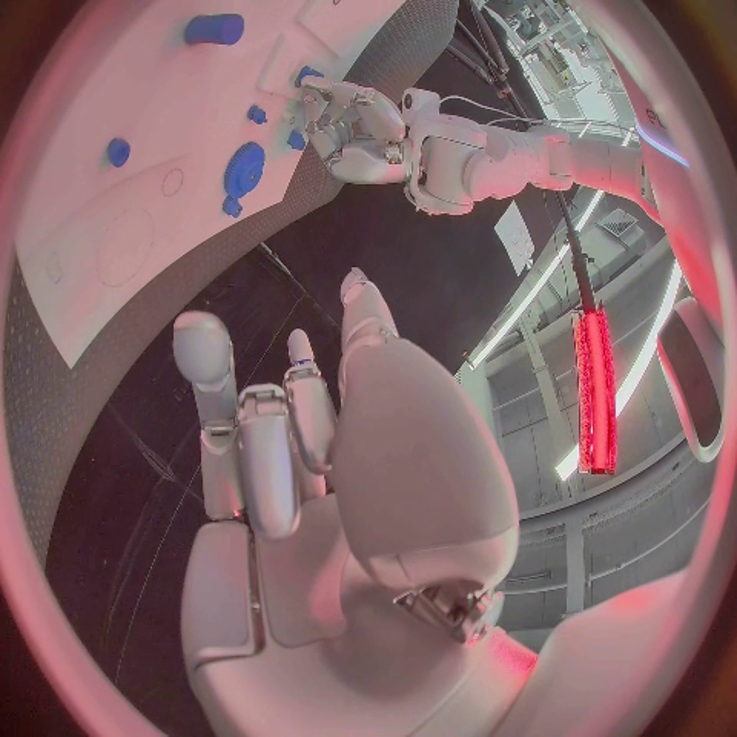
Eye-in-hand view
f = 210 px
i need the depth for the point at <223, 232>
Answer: Maybe 24.1 cm.
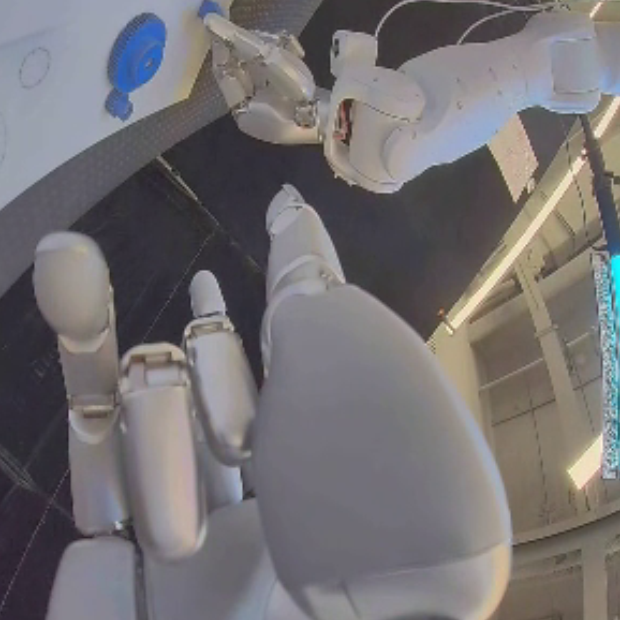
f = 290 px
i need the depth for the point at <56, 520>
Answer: Maybe 44.1 cm.
